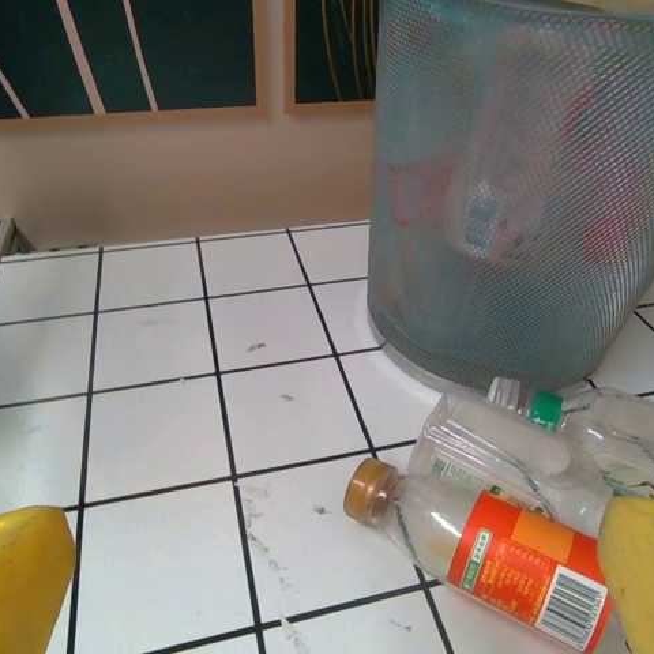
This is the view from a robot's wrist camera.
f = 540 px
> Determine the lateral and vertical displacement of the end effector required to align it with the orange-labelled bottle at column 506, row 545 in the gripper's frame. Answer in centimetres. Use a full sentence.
To center the orange-labelled bottle at column 506, row 545 on the tool axis, the gripper moves 9.3 cm to the right and 14.9 cm down.
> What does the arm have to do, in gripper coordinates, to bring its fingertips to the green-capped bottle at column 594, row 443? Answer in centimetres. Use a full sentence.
The fingertips will meet the green-capped bottle at column 594, row 443 after a gripper-frame move of 17.5 cm to the right, 14.7 cm down and 21.2 cm forward.
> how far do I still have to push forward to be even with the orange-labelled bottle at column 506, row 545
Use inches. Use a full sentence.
Projected onto the approach axis, the distance from the fingertips to the orange-labelled bottle at column 506, row 545 comes to 5.1 in.
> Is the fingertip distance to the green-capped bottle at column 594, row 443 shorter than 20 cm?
no
